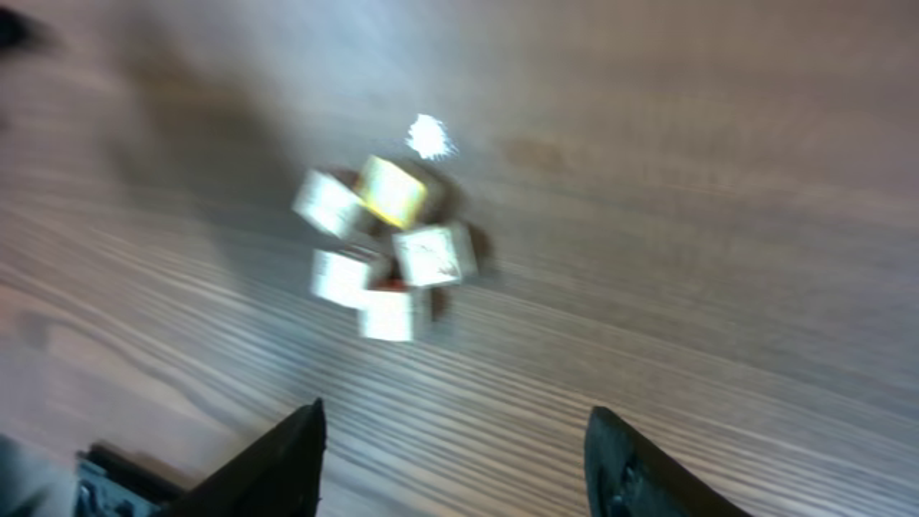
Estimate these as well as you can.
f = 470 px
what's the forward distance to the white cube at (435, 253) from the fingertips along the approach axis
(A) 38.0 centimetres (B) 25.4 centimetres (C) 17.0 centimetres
(C) 17.0 centimetres
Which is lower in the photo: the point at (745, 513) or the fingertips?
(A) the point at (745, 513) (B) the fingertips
(A) the point at (745, 513)
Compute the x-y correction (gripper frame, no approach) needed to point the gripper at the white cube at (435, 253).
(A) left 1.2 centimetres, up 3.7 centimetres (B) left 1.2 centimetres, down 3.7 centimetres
(B) left 1.2 centimetres, down 3.7 centimetres
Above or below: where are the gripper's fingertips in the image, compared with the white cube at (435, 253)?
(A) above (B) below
(B) below
